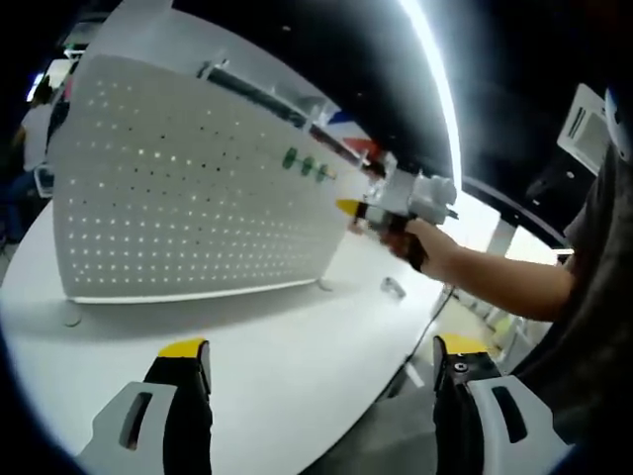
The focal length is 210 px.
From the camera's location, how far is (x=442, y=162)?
4102 millimetres

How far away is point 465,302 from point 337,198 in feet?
18.600

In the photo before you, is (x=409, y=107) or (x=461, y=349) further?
(x=409, y=107)

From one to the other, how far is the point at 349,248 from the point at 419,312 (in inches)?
24.25

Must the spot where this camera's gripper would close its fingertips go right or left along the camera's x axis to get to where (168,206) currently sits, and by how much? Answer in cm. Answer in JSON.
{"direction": "left", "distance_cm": 22.2}

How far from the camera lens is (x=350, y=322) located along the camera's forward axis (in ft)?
1.784

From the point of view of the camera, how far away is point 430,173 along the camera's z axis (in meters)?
4.863

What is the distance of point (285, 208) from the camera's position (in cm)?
43.3

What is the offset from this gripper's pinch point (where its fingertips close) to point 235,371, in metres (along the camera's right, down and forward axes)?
(-0.127, 0.151, 0.138)

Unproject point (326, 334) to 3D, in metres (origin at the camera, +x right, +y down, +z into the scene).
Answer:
(0.017, 0.214, 0.451)

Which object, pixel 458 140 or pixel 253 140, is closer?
pixel 253 140

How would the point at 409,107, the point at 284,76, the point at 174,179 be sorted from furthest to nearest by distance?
1. the point at 409,107
2. the point at 284,76
3. the point at 174,179

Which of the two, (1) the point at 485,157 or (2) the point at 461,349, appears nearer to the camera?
(2) the point at 461,349

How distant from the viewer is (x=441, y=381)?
0.068 meters

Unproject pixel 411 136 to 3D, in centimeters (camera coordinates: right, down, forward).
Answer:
(190.1, -217.8, 364.1)

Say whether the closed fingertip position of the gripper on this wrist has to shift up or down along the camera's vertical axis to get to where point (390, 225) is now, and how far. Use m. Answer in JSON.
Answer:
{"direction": "up", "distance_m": 0.076}

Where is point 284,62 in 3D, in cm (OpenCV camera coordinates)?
(-51.4, -260.9, 220.7)

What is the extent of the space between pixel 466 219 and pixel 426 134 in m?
2.628

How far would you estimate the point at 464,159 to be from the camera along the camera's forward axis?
341.5 cm

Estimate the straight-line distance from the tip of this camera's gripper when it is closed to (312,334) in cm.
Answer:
34.3

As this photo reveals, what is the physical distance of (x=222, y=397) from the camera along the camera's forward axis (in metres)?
0.208

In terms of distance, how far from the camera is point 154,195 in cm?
22.6

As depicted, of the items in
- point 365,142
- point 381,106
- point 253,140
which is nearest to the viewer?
point 253,140

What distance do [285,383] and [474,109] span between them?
11.057 ft

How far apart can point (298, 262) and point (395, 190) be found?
17.167 ft

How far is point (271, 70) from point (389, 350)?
3.287 metres

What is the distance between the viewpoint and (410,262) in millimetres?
335
